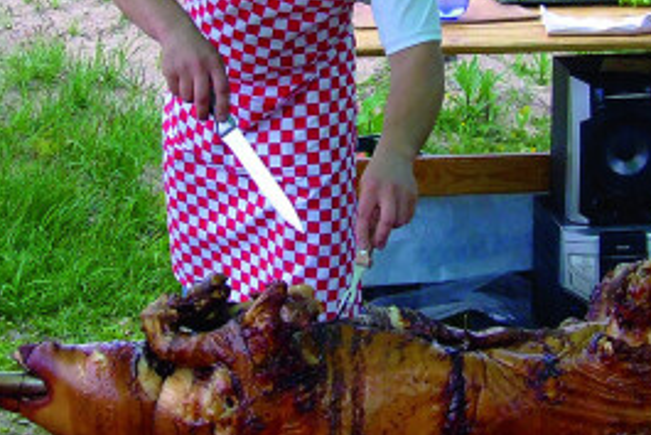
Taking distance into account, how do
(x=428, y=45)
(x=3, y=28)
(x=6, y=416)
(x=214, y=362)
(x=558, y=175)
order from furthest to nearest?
(x=3, y=28) → (x=558, y=175) → (x=6, y=416) → (x=428, y=45) → (x=214, y=362)

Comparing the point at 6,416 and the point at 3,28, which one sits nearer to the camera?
the point at 6,416

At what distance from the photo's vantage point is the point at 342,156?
318 cm

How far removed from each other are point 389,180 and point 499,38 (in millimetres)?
1908

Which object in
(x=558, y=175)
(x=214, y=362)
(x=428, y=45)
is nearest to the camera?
(x=214, y=362)

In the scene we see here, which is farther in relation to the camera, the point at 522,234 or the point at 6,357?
the point at 522,234

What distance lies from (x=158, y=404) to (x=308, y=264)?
866 mm

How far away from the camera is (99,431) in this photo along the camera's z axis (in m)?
2.27

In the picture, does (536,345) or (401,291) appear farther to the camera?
(401,291)

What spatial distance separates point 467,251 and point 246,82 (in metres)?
2.39

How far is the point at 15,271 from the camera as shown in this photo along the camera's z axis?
15.8 feet

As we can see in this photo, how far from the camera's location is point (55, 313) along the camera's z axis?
478 cm

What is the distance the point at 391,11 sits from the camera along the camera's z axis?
2.77 meters

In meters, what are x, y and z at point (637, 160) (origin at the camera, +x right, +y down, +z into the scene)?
(1.15, -0.21, 4.83)

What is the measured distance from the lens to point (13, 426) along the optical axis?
13.4 feet

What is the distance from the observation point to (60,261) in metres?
4.96

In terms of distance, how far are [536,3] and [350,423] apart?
9.64 feet

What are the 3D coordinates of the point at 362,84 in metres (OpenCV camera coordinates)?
(0.20, -0.72, 7.10)

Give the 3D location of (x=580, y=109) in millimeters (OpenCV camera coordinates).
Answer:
(928, -393, 4734)

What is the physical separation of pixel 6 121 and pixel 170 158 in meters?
2.86

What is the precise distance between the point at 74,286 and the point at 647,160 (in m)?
2.17

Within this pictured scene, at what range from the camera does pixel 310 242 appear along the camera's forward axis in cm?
308

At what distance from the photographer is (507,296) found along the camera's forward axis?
17.5ft
